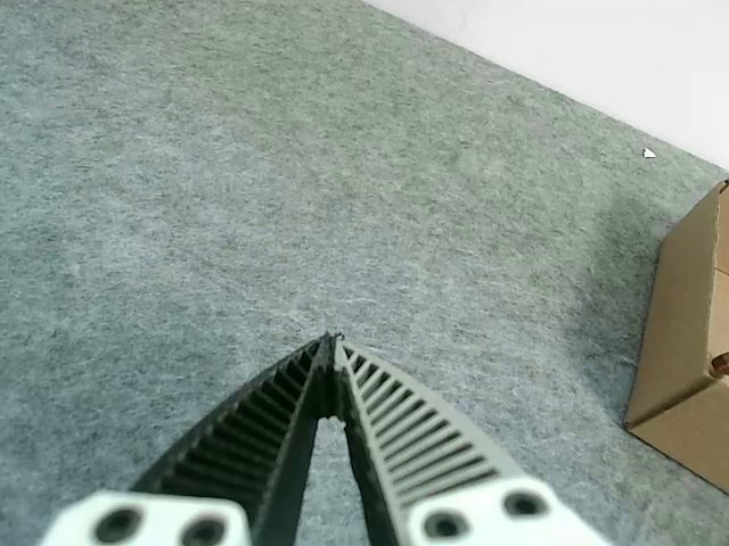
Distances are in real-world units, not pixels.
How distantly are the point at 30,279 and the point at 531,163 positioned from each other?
0.936 feet

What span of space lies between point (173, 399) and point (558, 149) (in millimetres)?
295

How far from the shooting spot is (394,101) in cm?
34.4

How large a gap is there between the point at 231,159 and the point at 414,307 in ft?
0.408

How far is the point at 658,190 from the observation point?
354 millimetres

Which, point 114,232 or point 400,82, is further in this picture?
point 400,82

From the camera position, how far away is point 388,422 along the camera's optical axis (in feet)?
0.323

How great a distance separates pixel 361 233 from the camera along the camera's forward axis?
261 mm

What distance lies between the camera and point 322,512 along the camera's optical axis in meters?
0.175

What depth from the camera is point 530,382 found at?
0.753ft

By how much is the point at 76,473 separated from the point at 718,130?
0.450 metres

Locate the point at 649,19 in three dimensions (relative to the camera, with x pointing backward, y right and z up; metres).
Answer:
(-0.356, 0.198, 0.175)

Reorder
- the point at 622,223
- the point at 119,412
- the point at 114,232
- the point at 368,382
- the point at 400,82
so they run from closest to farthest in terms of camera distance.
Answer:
the point at 368,382
the point at 119,412
the point at 114,232
the point at 622,223
the point at 400,82

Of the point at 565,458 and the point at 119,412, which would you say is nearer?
the point at 119,412

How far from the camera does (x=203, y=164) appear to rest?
0.265 metres

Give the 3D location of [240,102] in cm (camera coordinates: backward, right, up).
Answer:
(-30.4, -7.3, 10.0)

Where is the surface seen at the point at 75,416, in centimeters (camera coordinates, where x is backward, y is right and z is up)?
(-17.5, -9.8, -4.9)

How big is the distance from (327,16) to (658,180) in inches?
10.65

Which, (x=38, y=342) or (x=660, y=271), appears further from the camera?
(x=660, y=271)

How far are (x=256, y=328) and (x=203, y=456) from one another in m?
0.127

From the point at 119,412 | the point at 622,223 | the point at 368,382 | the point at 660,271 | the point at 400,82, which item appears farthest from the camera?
the point at 400,82

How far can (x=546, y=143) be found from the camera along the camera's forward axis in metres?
0.356

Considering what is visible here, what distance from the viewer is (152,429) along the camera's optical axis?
0.587 feet
